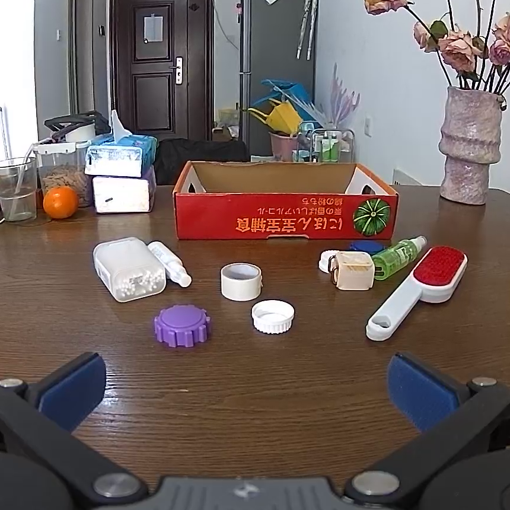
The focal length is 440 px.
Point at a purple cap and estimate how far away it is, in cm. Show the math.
Location: (179, 326)
Opposite edges: (154, 326), (209, 326)
Size in pixels = 209 − 154 = 55 px
True size ≈ 5.1 cm
Depth = focal length × true size ÷ size in pixels = 440 × 5.1 ÷ 55 = 40.8 cm
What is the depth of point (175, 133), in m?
4.83
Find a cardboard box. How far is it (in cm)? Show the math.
Location: (222, 200)
Opposite edges: (174, 200), (396, 202)
Size in pixels = √((396 − 174)² + (202 − 200)²) = 222 px
True size ≈ 31.7 cm
Depth = focal length × true size ÷ size in pixels = 440 × 31.7 ÷ 222 = 62.8 cm
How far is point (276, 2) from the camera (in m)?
2.89
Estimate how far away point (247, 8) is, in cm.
290.8
